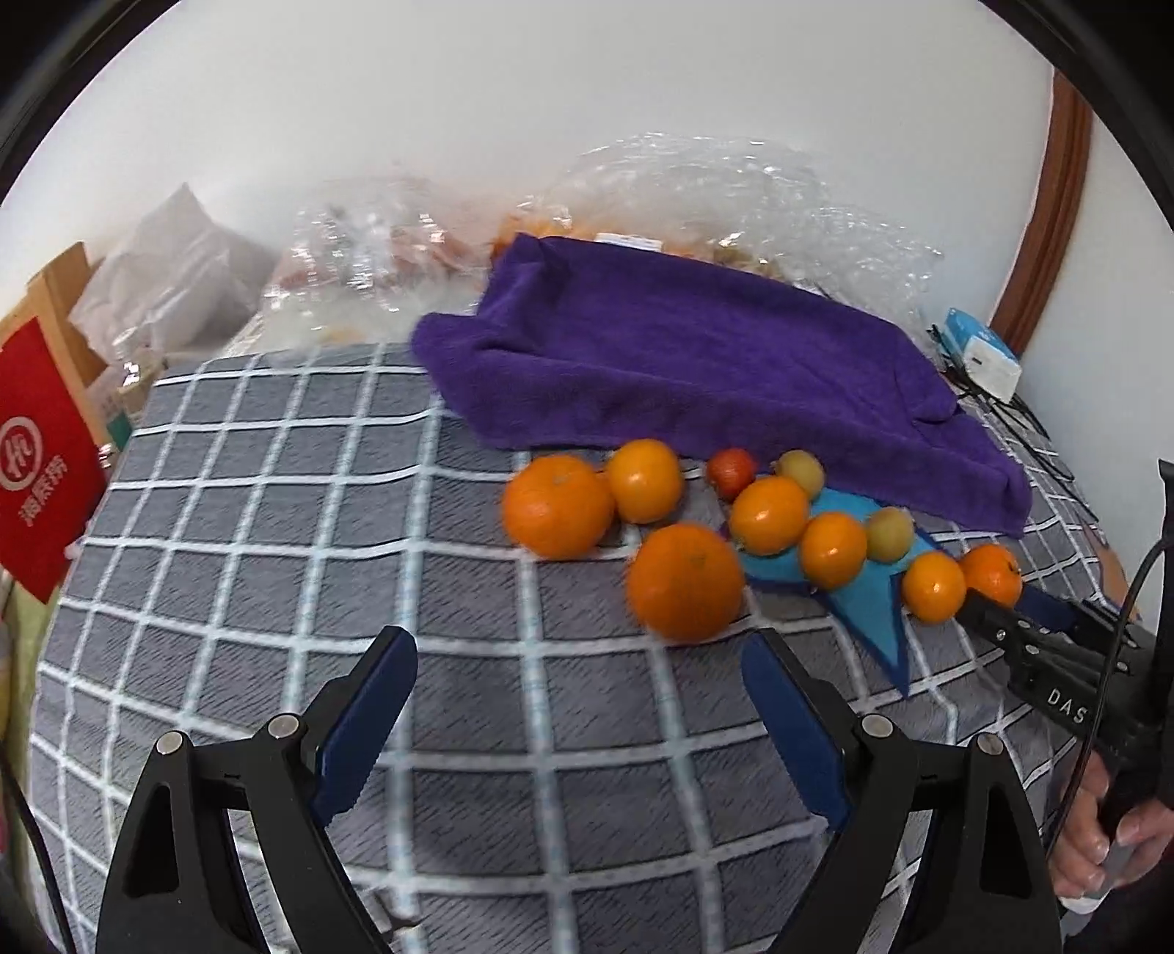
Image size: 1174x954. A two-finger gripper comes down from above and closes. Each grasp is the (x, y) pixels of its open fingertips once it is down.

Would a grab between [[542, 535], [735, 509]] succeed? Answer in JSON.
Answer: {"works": false, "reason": "misses"}

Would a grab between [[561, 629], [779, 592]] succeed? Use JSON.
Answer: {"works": true}

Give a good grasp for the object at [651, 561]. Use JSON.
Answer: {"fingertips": [[586, 595], [752, 586]]}

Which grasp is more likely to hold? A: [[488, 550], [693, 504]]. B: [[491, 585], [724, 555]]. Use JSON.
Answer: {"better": "A", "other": "slips"}

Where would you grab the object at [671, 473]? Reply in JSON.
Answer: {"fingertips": [[484, 534], [687, 495]]}

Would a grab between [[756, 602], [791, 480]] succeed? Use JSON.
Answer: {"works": false, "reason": "blocked"}

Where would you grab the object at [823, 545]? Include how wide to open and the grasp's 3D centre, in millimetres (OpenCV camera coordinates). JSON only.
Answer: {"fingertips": [[699, 505], [875, 583]], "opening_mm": 90, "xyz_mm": [90, 16, 175]}

